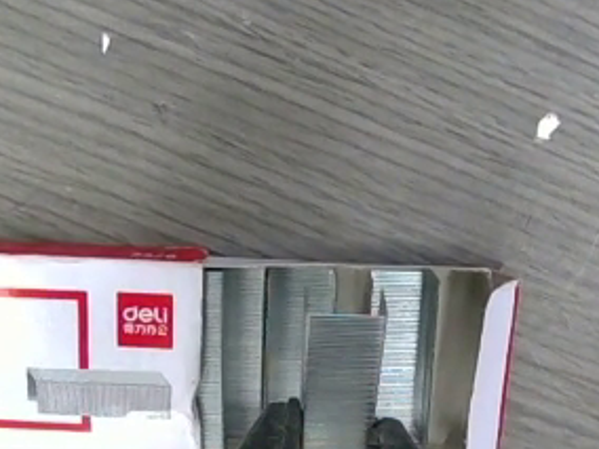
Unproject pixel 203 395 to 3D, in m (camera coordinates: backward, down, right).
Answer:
(-0.153, 0.032, -0.018)

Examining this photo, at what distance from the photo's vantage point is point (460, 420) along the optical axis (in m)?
0.157

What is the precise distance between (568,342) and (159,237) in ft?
0.269

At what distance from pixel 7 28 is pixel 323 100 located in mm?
56

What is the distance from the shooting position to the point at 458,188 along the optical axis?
0.508 feet

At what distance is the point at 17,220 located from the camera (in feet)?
0.515

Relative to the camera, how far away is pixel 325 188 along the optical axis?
0.155 meters

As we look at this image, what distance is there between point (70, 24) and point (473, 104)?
0.237 ft

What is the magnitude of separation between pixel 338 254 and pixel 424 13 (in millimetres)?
46

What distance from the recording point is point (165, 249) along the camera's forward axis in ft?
0.505

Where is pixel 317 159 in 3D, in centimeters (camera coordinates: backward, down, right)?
(-15.4, -1.2, 0.3)

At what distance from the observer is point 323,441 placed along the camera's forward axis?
14.8 centimetres

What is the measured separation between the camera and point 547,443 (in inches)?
6.41

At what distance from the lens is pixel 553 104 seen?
15.2 centimetres

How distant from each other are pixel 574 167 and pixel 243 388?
0.244 feet

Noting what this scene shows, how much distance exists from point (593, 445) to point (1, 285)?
119 mm

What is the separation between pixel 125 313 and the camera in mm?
148

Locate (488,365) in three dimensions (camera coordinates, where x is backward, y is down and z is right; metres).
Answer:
(-0.154, 0.027, 0.036)
